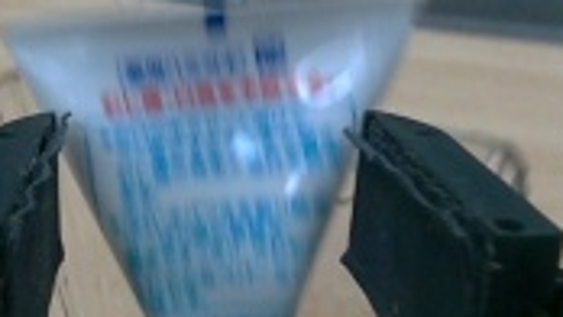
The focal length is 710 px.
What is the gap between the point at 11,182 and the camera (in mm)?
78

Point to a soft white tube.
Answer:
[228, 205]

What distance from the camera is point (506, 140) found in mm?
315

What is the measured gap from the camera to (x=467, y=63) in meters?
0.366

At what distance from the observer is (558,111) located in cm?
33.6

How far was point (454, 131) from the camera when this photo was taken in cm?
32.6

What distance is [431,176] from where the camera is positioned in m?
0.088

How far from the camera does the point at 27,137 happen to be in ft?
0.298

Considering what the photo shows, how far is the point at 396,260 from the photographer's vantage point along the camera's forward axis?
0.305 feet
